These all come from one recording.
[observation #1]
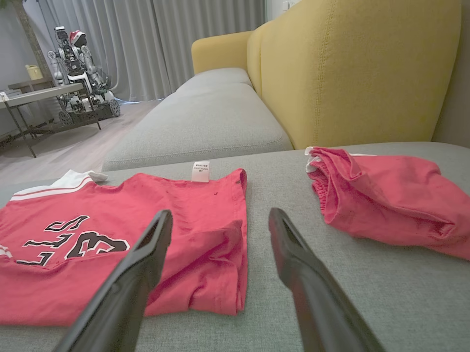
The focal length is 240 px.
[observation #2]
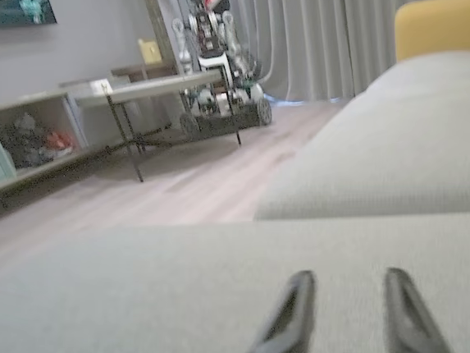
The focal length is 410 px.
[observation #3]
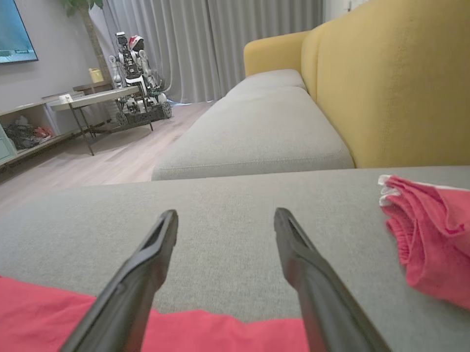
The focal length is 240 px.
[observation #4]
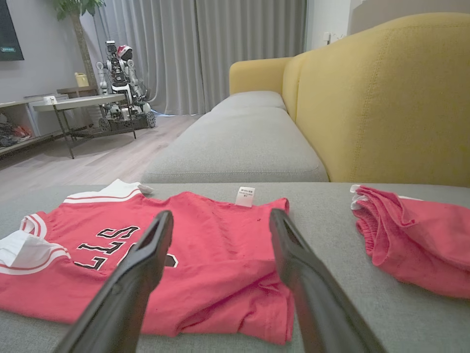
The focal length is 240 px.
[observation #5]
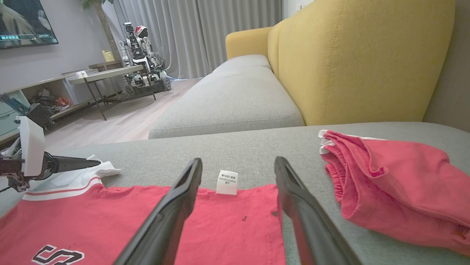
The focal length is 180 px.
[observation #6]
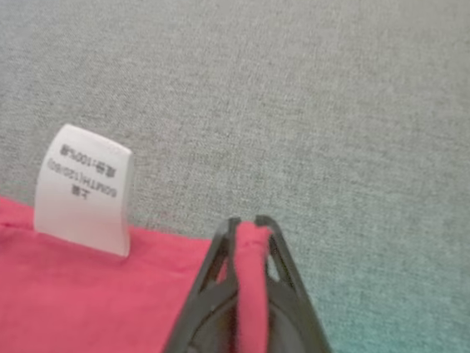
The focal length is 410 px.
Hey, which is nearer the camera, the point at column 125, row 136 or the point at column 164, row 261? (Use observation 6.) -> the point at column 164, row 261
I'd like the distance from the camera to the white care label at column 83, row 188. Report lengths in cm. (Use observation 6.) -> 10.6 centimeters
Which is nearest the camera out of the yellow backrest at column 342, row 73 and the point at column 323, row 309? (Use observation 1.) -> the point at column 323, row 309
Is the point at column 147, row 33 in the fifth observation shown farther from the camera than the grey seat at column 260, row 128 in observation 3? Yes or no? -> yes
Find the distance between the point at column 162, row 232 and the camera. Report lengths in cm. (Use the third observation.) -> 9.0 centimeters
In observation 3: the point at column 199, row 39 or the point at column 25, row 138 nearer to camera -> the point at column 25, row 138
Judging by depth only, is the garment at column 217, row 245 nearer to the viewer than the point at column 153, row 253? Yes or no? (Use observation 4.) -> no
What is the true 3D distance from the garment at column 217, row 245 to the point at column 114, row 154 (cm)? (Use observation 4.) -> 204.4 centimeters
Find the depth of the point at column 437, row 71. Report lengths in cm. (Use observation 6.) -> 18.4 centimeters
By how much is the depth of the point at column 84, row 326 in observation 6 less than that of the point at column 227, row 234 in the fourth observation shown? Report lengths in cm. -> 21.7 centimeters
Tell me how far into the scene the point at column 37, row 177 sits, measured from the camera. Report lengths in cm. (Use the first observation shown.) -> 149.3 centimeters
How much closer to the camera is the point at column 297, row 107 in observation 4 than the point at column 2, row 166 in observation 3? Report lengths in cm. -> 52.0 centimeters
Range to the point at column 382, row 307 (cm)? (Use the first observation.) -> 19.3 centimeters
